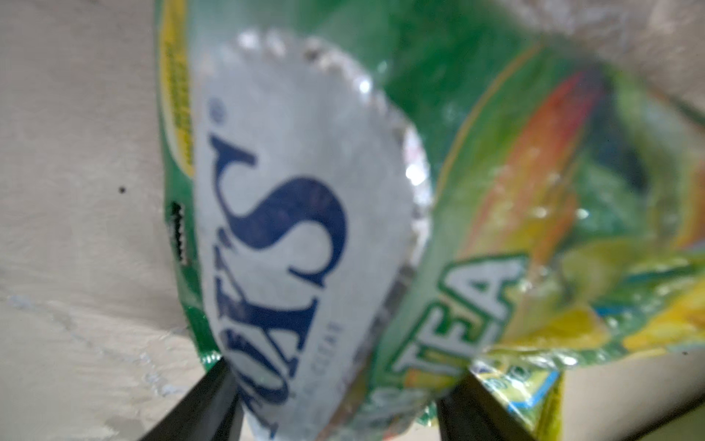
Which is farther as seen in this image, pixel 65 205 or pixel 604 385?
pixel 604 385

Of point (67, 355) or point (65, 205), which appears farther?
point (67, 355)

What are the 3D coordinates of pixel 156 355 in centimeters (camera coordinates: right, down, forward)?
(-6.9, 5.1, 9.3)

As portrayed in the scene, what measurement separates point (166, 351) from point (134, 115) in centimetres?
7.9

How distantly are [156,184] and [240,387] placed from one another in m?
0.055

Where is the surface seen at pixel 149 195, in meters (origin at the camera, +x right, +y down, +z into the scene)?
(-0.053, -0.005, 0.069)

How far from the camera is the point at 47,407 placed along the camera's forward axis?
99 millimetres

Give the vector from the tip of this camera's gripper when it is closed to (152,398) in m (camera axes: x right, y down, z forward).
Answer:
(-0.077, 0.021, 0.009)

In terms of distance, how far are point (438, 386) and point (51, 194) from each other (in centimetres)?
11.2

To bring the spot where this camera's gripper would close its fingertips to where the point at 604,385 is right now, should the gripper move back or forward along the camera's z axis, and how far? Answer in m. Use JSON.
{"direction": "forward", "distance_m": 0.042}

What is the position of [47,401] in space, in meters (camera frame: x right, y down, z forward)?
(-0.116, 0.071, 0.098)

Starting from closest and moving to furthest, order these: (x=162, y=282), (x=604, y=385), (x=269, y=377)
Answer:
(x=269, y=377), (x=162, y=282), (x=604, y=385)

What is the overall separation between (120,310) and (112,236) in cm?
2.8

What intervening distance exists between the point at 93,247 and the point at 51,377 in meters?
0.064

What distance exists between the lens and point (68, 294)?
7.9 centimetres

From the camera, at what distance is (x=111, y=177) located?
0.216 feet

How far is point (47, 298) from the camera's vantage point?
7.9 centimetres

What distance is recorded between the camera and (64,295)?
3.11 inches

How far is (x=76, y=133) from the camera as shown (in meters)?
0.061

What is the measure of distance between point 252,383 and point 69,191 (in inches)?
2.68

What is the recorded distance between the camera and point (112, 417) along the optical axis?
4.15 inches

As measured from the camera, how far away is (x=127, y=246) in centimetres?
7.4

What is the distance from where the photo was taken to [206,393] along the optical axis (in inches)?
2.41

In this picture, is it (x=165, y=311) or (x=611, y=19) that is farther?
(x=165, y=311)

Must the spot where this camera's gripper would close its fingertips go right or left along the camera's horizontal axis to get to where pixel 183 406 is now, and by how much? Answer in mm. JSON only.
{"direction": "left", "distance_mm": 36}

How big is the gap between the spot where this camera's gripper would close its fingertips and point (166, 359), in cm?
6.5

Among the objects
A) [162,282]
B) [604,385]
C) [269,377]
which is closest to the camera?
[269,377]
